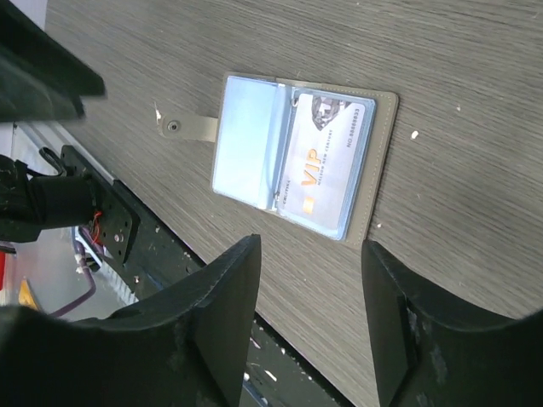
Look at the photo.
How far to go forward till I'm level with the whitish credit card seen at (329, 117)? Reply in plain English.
The fingertips would draw even with the whitish credit card after a forward move of 0.120 metres.
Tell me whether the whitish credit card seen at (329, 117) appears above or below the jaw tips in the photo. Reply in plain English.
In the photo, the whitish credit card seen at (329, 117) is above the jaw tips.
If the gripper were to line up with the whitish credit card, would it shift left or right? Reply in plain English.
Relative to my fingers, the whitish credit card is on my right.
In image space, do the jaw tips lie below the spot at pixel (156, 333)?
No.
